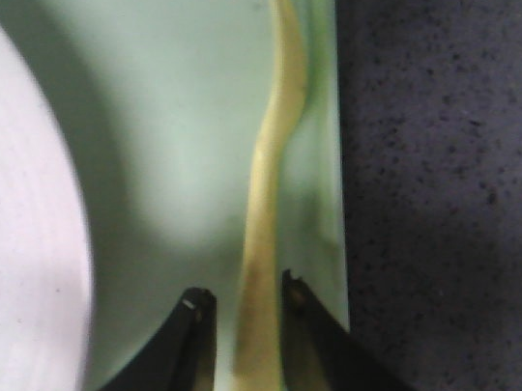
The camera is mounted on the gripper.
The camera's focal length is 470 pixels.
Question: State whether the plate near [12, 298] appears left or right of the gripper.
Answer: left

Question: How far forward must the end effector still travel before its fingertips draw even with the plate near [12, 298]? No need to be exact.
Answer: approximately 3 centimetres

